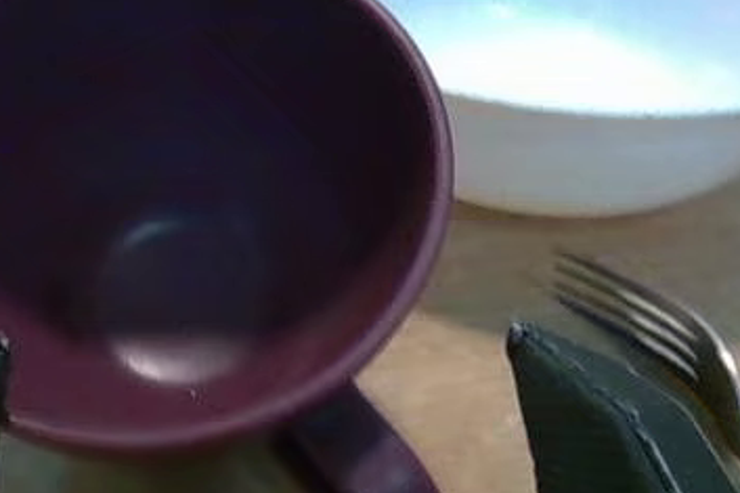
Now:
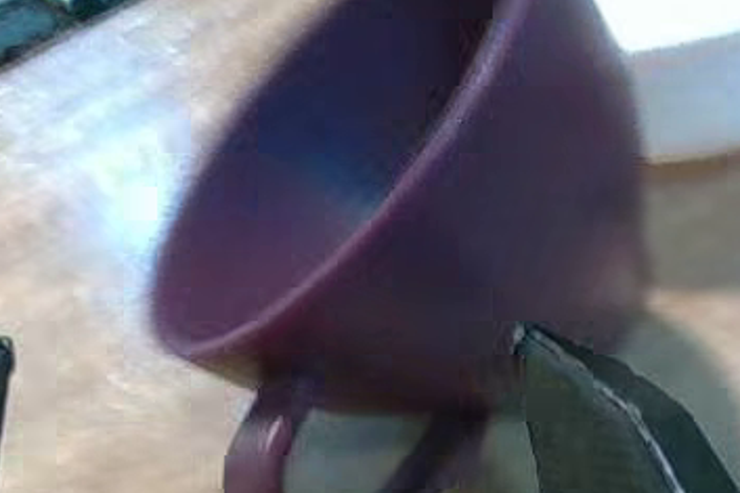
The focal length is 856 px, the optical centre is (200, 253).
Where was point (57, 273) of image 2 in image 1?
out of view
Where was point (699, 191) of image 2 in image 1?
[479, 237]
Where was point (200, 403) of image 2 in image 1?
out of view
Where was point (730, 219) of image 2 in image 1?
[488, 268]
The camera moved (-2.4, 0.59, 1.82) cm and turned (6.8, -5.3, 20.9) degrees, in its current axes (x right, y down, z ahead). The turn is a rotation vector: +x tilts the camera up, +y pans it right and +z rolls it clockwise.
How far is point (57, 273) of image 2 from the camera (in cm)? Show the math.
Same point in image 1: out of view, so can't triangulate
Estimated depth ≈ 29.4 cm
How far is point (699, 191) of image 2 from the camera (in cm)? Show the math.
Same point in image 1: (479, 237)
Lens distortion: small
Corrected for the turn = (479, 237) rotated by (-6.8, 5.3, -20.9) degrees = (561, 221)
Disparity in x = 561 - 699 = -138 px
Pixels from centre = 561 - 200 = 361 px
Depth = (focal length * move right - pixels from centre * move ahead) / disparity = (856 * (-2.4) - 361 * 1.82) / (-138) = (-2054.4 - 657.02) / (-138) = -2711.42 / (-138) = 19.6 cm
